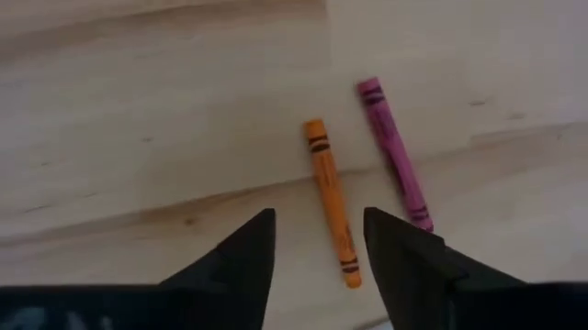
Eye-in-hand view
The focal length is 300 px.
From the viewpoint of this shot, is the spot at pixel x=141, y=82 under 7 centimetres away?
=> No
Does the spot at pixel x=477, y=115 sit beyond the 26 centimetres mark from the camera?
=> No
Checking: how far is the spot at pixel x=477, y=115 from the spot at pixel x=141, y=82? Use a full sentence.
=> The actual distance between the spot at pixel x=477, y=115 and the spot at pixel x=141, y=82 is close to 15.5 centimetres.
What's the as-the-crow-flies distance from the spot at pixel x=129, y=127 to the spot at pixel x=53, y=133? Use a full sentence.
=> Measured in 3D, the distance from the spot at pixel x=129, y=127 to the spot at pixel x=53, y=133 is 2.9 centimetres.
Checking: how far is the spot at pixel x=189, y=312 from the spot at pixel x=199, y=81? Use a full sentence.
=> From the spot at pixel x=189, y=312 to the spot at pixel x=199, y=81 it is 10.5 centimetres.
